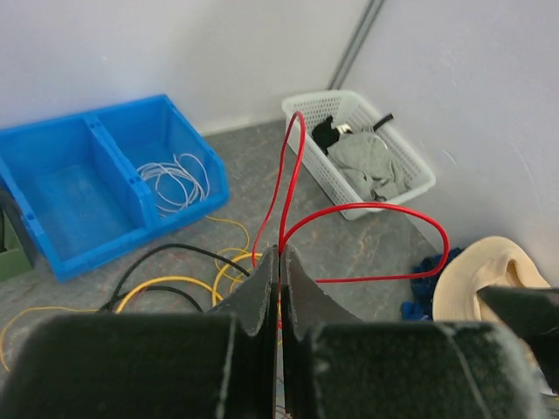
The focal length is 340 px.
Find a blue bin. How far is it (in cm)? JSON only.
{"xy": [68, 172], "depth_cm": 62.8}
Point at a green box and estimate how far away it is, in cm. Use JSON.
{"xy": [14, 261], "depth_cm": 47.9}
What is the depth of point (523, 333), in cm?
27.0
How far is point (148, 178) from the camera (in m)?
0.672
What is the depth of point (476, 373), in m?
0.030
